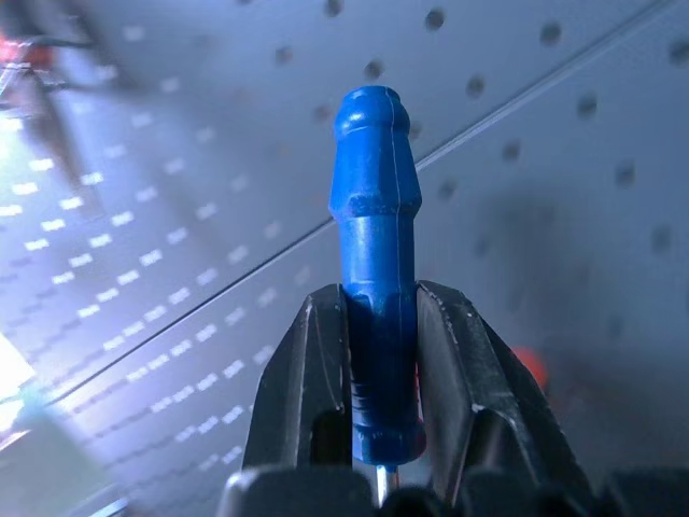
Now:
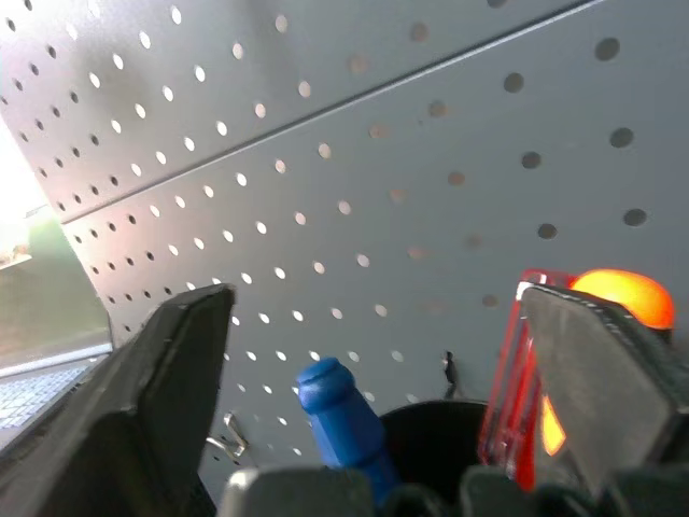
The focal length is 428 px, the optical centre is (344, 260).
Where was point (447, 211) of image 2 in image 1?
hidden
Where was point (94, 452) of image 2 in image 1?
on the gripper
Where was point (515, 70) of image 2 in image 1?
hidden
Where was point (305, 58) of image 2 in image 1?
[248, 220]
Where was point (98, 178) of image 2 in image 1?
[88, 351]
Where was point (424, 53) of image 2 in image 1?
hidden
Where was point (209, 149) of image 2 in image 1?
[184, 306]
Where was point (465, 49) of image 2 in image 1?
hidden
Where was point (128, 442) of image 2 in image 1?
on the gripper
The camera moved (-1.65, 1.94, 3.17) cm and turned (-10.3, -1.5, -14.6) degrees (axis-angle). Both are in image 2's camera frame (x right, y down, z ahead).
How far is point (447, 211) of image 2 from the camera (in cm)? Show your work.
Same point in image 1: hidden, so can't triangulate
Depth by eye ≈ 21.4 cm
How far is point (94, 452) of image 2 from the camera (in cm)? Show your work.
Same point in image 1: it moves with the camera, so can't triangulate
Depth by eye ≈ 5.6 cm
